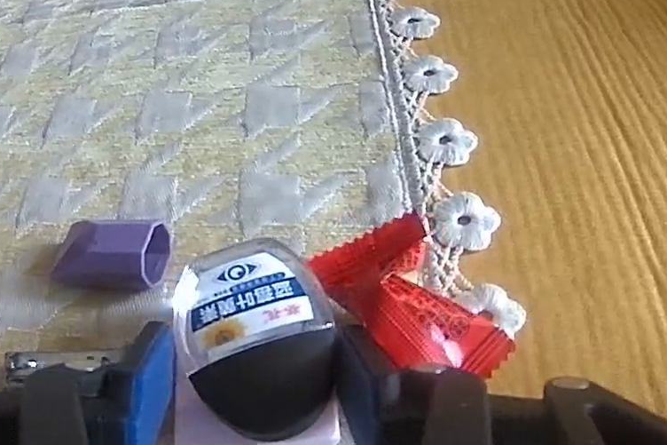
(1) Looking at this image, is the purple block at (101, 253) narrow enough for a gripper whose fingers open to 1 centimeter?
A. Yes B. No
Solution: B
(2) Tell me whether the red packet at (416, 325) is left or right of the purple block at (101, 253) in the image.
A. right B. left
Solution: A
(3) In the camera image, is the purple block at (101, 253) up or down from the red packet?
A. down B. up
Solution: B
